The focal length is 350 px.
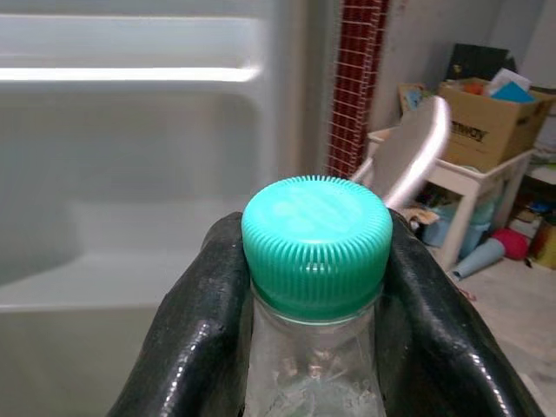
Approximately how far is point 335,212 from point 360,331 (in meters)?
0.026

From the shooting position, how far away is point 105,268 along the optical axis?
0.379 m

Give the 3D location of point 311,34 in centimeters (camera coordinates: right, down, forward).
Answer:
(2.2, -11.3, 23.2)

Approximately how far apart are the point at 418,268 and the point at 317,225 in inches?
0.82

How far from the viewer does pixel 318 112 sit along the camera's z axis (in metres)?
0.267

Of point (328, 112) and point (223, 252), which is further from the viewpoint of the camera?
point (328, 112)

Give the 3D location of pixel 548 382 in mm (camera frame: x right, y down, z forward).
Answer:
(755, 495, 976)

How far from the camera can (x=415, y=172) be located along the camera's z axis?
43.2 centimetres

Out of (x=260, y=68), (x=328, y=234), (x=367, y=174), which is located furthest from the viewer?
(x=367, y=174)

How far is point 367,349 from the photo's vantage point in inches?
3.09

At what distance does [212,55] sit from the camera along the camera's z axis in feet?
0.823

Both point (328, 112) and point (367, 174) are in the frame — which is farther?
point (367, 174)

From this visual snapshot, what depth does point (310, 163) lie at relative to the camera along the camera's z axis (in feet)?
0.924

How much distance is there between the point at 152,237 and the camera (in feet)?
1.246

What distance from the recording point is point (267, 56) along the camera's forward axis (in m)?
0.236
